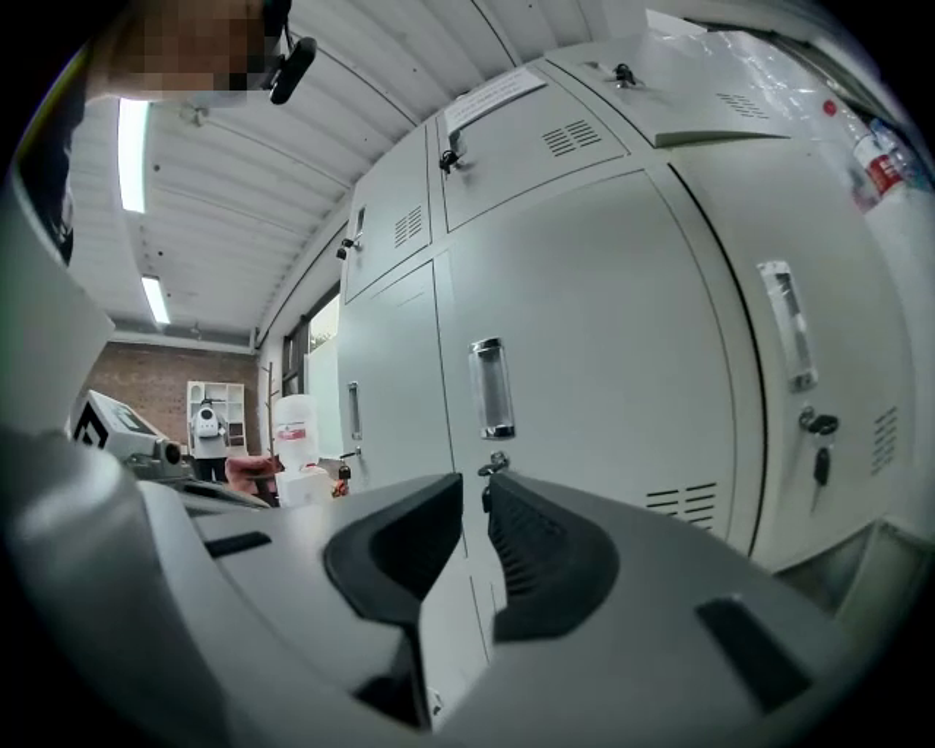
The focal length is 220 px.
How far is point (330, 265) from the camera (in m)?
1.849
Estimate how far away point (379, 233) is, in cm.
40.0
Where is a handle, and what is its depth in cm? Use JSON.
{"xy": [491, 387], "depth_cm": 24.0}
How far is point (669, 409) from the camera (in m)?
0.148
